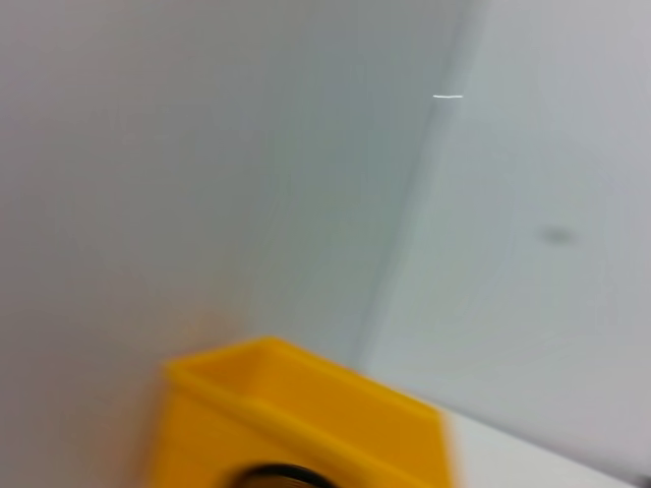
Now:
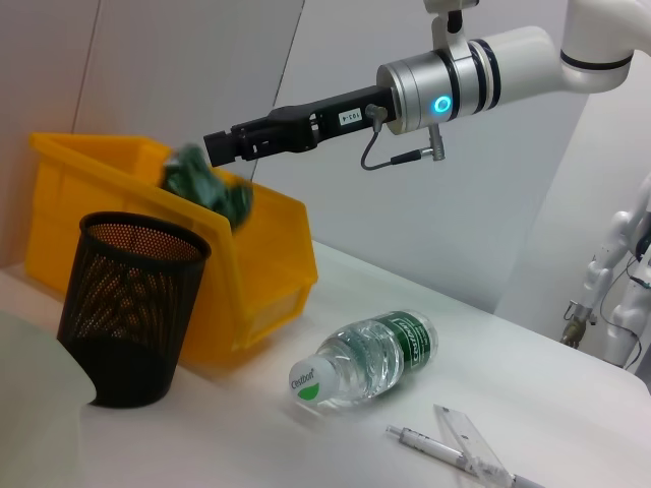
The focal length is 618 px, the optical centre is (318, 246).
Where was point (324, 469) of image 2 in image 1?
out of view
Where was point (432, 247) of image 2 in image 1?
[537, 403]
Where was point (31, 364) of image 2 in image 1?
out of view
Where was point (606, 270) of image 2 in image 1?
out of view
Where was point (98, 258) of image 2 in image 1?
out of view
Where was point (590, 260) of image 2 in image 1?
out of view
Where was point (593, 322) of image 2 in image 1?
out of view
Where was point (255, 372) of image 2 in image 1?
out of view
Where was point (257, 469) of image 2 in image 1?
out of view
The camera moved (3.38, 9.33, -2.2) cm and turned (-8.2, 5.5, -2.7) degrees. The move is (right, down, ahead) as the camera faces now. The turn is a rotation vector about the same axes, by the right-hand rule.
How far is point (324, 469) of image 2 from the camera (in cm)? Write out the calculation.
In image 1: out of view, so can't triangulate
Estimated depth ≈ 39.6 cm
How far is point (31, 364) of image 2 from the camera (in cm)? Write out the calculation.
In image 1: out of view, so can't triangulate
Estimated depth ≈ 33.0 cm
